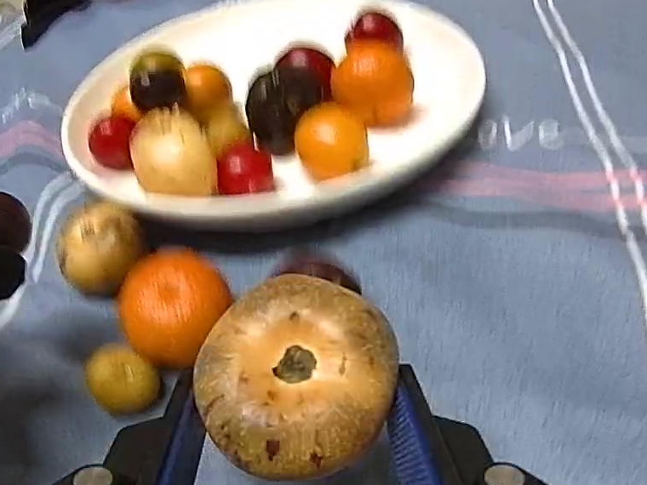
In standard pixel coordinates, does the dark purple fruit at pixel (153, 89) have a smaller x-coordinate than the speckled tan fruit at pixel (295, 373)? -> yes
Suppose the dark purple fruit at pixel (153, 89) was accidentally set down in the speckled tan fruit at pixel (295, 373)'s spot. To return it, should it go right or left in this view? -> left
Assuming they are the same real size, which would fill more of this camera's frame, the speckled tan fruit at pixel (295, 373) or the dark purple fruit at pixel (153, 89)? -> the speckled tan fruit
